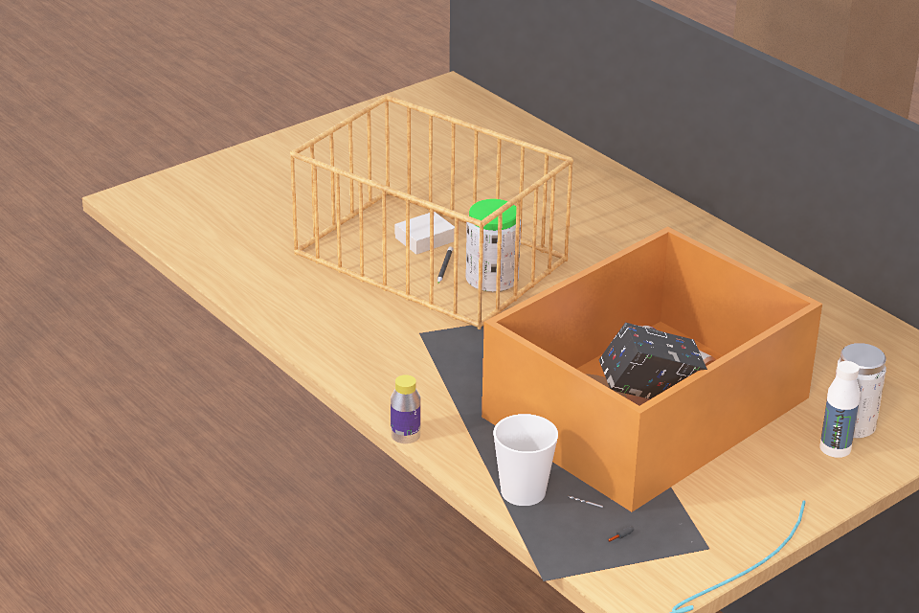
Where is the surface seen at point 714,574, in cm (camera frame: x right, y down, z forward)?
(34.0, 35.6, 242.5)

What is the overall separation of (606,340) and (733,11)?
134.46 inches

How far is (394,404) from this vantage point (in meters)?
2.623

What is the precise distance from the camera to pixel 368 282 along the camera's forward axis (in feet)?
9.870

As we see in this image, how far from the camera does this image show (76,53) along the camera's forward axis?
5.694m

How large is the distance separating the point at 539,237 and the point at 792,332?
2.082 ft

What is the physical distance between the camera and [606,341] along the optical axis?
2.841 meters

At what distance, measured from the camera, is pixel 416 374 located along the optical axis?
9.192 ft

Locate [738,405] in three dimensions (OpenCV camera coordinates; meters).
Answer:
(0.401, 0.142, 2.618)

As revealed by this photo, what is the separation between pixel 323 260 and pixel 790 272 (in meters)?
0.785

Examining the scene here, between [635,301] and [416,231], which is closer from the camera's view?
[635,301]

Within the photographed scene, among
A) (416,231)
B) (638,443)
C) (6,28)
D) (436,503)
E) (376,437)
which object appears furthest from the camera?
(6,28)

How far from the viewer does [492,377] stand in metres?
2.654

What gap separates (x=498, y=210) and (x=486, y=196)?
436 mm

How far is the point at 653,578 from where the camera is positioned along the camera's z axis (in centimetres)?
241.7

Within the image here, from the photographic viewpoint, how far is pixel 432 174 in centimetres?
318.1

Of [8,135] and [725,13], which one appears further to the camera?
[725,13]

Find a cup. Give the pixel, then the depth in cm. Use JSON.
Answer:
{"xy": [525, 457], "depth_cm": 247.6}
